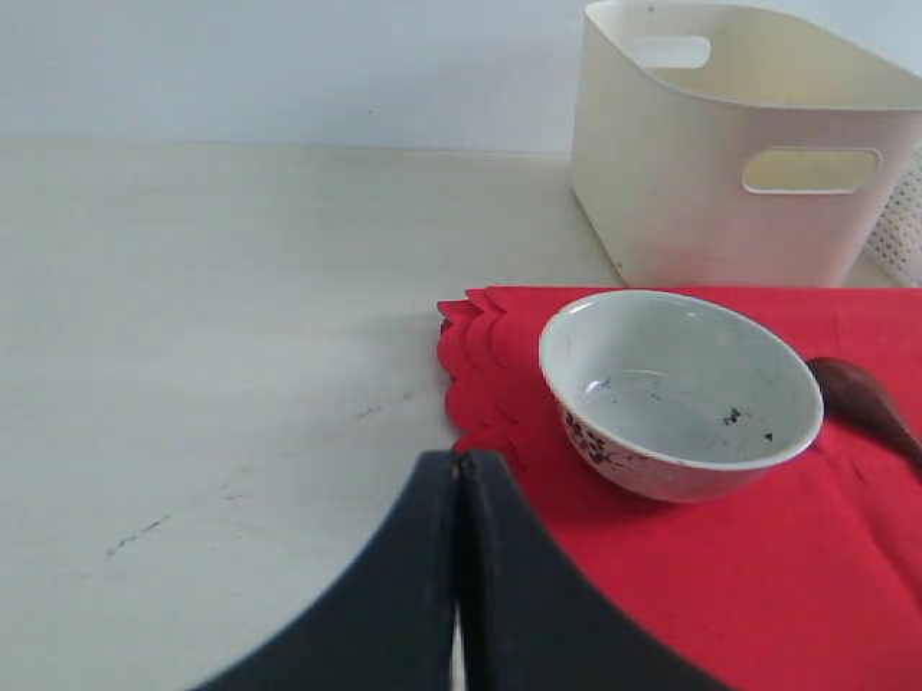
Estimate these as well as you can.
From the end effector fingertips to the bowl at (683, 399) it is 25.9 cm.
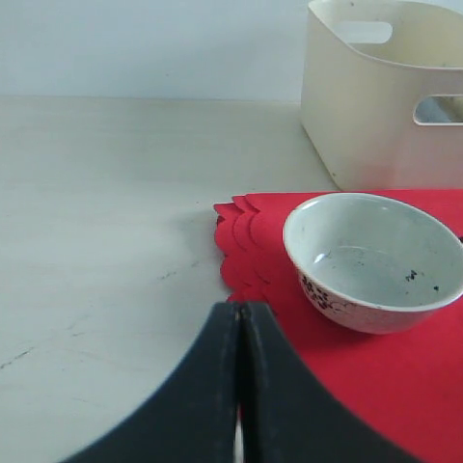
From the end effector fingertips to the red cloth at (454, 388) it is 22.3 cm.
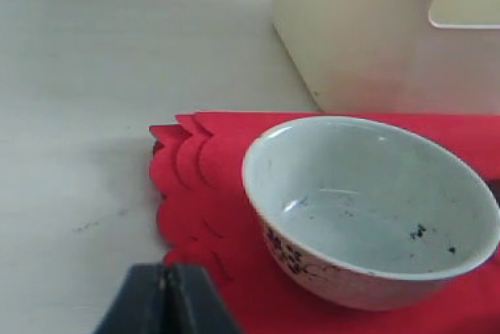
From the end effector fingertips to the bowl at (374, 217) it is 27.5 cm.
